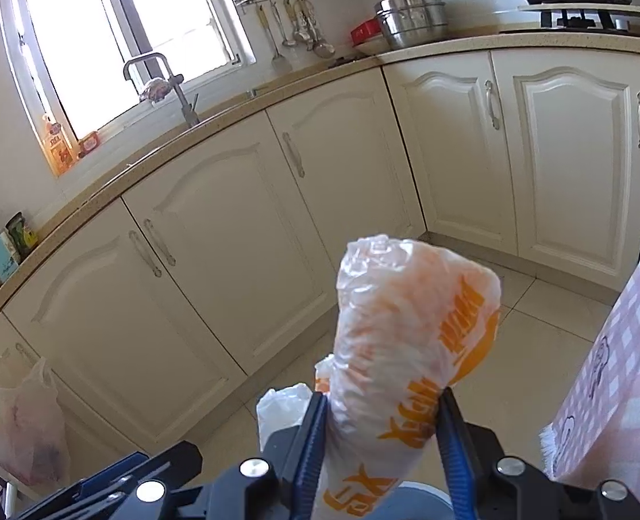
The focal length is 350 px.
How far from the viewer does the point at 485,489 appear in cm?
6.1

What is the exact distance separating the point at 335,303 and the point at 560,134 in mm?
875

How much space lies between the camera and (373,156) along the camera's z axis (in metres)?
1.12

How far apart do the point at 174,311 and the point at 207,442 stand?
18.21 inches

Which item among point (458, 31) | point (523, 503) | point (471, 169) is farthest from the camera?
point (458, 31)

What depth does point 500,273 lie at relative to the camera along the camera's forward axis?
1.12 metres

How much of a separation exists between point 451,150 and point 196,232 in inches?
30.92

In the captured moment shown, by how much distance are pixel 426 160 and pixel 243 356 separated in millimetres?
876

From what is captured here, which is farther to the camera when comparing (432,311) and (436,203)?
(436,203)

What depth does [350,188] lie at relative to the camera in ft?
3.64

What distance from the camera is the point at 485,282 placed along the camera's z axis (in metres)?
0.10

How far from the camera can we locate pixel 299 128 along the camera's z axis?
95.5 centimetres

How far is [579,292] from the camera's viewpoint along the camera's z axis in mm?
885

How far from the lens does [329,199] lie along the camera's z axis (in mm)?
1079

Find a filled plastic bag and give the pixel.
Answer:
(20, 422)

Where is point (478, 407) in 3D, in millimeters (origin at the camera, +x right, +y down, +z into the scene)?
(389, 364, 762)

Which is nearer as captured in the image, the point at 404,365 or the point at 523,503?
the point at 523,503

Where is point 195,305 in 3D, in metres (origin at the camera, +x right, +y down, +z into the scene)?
(-0.342, 0.115, 0.921)
